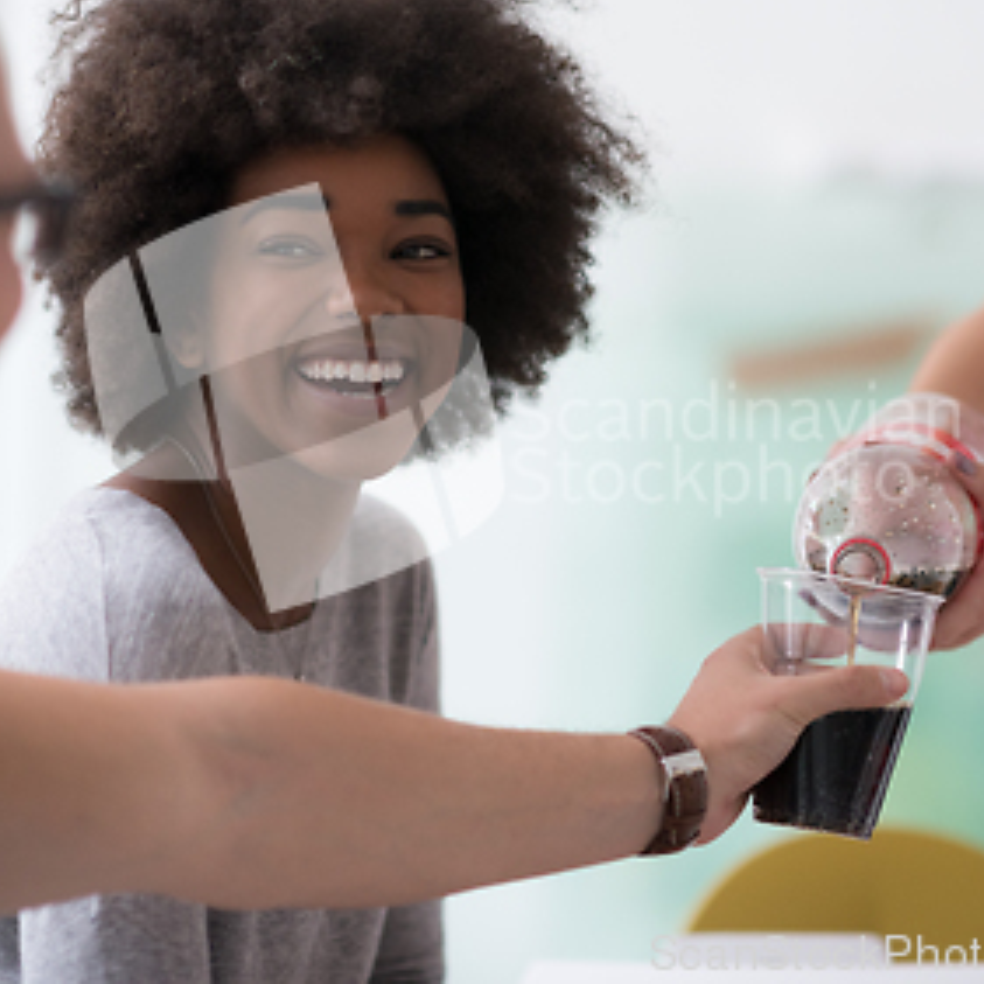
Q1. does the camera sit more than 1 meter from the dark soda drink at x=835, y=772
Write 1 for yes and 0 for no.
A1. 1

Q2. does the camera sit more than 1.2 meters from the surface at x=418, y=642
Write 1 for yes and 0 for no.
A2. 1

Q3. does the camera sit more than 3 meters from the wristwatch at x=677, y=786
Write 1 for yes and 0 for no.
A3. 0

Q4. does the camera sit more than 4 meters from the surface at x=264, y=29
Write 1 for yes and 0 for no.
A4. 0

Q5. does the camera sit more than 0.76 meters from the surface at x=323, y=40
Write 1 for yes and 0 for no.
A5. 1

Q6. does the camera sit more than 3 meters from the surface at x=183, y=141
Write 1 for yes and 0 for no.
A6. 0

